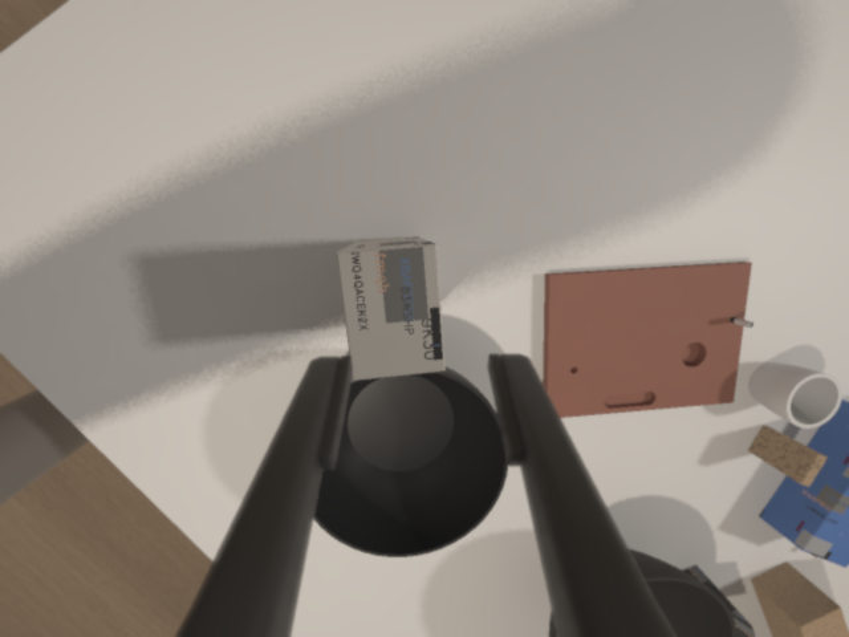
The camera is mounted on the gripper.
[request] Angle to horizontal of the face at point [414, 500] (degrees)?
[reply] 59
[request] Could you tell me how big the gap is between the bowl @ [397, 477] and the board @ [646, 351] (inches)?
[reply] 2.6
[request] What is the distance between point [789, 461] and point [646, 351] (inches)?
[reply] 6.7
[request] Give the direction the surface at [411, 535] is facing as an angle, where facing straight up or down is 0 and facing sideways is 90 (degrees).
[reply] 81
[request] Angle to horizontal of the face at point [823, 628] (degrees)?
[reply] 0
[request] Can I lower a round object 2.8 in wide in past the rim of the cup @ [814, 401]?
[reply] no
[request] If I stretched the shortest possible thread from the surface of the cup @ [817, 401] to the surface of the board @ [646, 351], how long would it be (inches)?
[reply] 0.8
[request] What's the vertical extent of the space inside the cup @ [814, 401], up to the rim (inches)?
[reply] 1.6
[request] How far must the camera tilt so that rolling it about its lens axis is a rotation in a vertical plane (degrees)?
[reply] 76
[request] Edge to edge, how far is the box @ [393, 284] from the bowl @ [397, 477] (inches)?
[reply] 0.6
